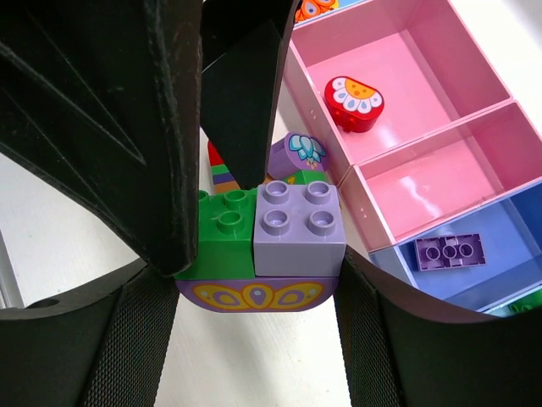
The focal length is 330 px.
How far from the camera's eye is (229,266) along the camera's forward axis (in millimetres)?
121

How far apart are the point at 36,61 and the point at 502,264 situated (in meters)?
0.398

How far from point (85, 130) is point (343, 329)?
0.336 feet

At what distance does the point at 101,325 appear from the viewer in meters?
0.075

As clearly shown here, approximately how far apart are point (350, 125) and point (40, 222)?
1.136 ft

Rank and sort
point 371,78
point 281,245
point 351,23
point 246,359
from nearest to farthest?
1. point 281,245
2. point 246,359
3. point 351,23
4. point 371,78

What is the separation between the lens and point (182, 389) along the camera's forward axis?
1.031ft

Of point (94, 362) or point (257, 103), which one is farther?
point (257, 103)

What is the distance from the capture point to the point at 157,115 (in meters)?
0.067

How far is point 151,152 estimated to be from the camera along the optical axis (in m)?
0.074

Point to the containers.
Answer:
(399,144)

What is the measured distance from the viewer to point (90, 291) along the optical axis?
0.280 feet

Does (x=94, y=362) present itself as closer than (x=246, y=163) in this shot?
Yes

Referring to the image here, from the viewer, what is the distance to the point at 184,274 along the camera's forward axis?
0.125 metres

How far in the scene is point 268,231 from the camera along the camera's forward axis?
11.6 cm

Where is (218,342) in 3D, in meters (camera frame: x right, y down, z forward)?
(-0.051, 0.131, 0.324)

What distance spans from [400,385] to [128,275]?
7.7 cm

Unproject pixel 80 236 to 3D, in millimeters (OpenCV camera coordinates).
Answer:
(-202, 29, 348)
